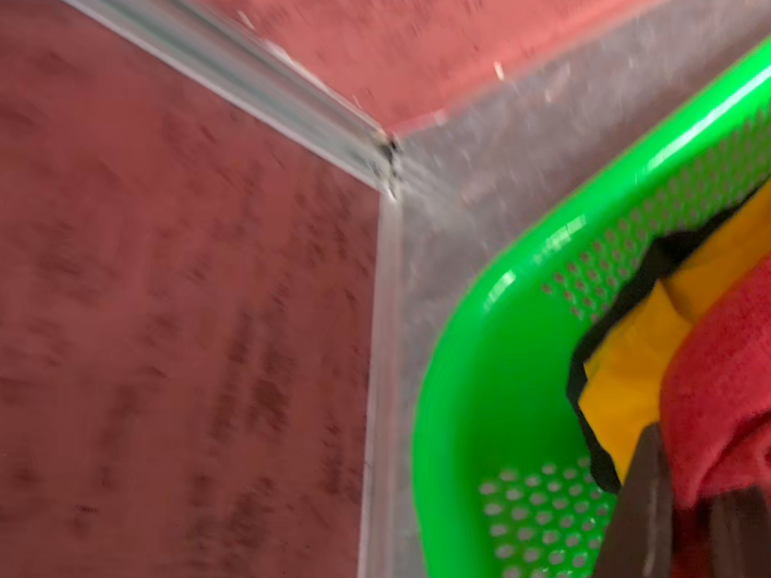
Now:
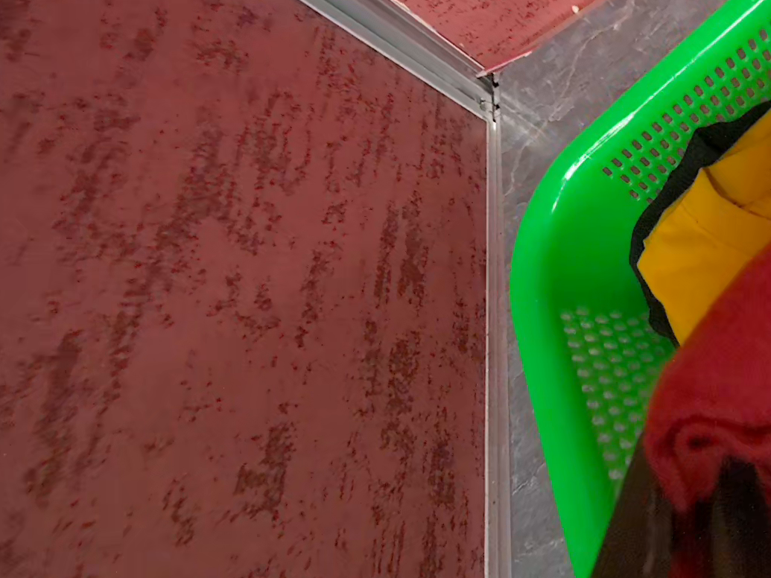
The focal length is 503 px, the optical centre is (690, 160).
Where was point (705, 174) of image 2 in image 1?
[662, 288]
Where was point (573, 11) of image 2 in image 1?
[496, 74]
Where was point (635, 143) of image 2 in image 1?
[582, 252]
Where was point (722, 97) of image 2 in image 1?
[684, 200]
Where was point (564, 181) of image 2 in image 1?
[491, 298]
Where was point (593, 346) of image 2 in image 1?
[521, 524]
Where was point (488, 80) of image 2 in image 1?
[386, 144]
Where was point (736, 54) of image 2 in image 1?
[703, 154]
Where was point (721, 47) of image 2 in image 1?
[688, 147]
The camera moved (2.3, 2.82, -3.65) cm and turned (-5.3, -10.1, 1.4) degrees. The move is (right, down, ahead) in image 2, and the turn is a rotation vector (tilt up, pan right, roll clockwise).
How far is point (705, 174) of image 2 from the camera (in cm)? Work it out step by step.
Same point in image 1: (662, 288)
Lens distortion: small, but non-square pixels can throw off triangulation
Depth by eye ≈ 28.8 cm
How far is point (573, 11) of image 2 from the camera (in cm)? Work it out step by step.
Same point in image 1: (496, 74)
Lens distortion: small, but non-square pixels can throw off triangulation
Depth by eye ≈ 52.8 cm
